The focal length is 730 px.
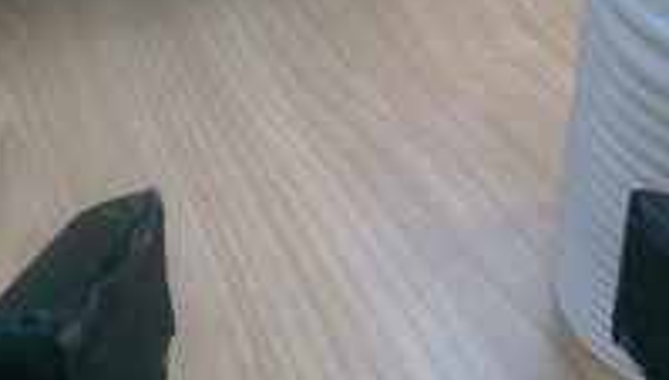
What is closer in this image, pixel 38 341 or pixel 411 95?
pixel 38 341

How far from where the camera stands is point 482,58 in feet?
0.871

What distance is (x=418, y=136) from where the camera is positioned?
24.5 centimetres

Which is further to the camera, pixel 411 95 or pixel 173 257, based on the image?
pixel 411 95

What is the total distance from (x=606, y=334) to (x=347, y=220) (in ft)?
0.274

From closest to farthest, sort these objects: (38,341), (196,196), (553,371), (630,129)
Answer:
1. (38,341)
2. (630,129)
3. (553,371)
4. (196,196)

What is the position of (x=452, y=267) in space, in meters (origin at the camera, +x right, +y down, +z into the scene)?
(0.034, 0.022, 0.209)

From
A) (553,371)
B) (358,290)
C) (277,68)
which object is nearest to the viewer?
(553,371)

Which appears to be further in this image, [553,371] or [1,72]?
[1,72]

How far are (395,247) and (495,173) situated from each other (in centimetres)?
4.1

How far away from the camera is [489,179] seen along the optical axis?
22.8 centimetres

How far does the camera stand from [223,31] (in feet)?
0.985

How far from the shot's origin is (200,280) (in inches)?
8.64

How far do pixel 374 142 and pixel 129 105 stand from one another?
3.91 inches

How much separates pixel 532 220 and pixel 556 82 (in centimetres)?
6.1

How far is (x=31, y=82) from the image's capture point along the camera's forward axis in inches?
11.79

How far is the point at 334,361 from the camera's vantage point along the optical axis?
19.5 centimetres

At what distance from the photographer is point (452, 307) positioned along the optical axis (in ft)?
0.658

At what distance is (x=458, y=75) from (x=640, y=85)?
141 mm

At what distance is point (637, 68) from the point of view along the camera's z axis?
120 millimetres

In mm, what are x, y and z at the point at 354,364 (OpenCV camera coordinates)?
(5, 47, 194)

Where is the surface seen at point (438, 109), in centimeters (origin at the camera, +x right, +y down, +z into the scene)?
(3.6, -2.8, 25.2)

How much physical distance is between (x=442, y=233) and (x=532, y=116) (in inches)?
2.23
